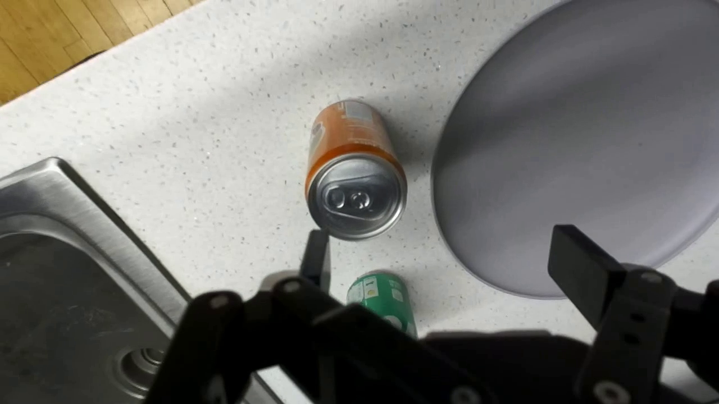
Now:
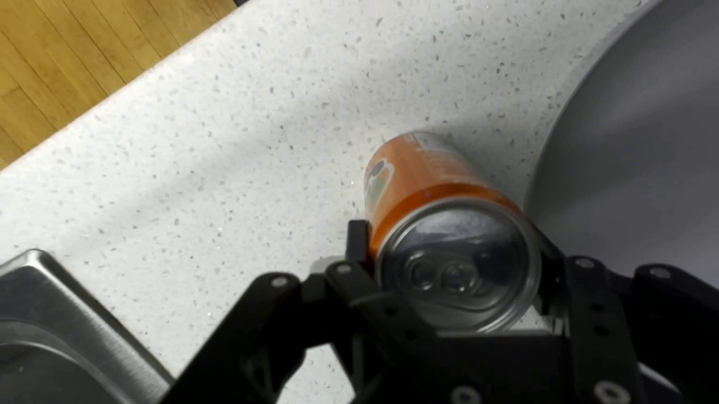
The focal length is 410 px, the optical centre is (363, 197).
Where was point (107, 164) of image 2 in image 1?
[120, 95]
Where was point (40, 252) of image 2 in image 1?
[59, 160]
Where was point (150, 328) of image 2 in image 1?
[147, 226]
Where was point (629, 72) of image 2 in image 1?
[513, 66]
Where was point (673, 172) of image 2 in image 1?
[537, 138]
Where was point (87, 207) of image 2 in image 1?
[101, 127]
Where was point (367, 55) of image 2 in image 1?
[331, 31]
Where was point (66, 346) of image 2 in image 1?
[76, 236]
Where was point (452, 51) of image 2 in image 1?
[393, 36]
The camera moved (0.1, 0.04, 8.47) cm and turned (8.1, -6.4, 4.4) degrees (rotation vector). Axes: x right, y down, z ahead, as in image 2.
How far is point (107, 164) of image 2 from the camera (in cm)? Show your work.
Match in image 1: (120, 95)
Lens distortion: small
With the camera's turn undone = (120, 95) rotated by (-8.1, 6.4, -4.4) degrees = (178, 174)
Shift in x = 178 - 107 = 71 px
Pixels from centre = 178 - 363 = -185 px
Depth = (focal length * move right - pixels from centre * move ahead) / shift = (410 * 0.1 - (-185) * 8.47) / 71 = (41 - (-1566.95)) / 71 = 1607.95 / 71 = 22.6 cm
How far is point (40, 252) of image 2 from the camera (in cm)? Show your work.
Match in image 1: (59, 160)
Lens distortion: small
With the camera's turn undone = (59, 160) rotated by (-8.1, 6.4, -4.4) degrees = (125, 239)
Shift in x = 125 - 40 = 85 px
Pixels from centre = 125 - 363 = -238 px
Depth = (focal length * move right - pixels from centre * move ahead) / shift = (410 * 0.1 - (-238) * 8.47) / 85 = (41 - (-2015.86)) / 85 = 2056.86 / 85 = 24.2 cm
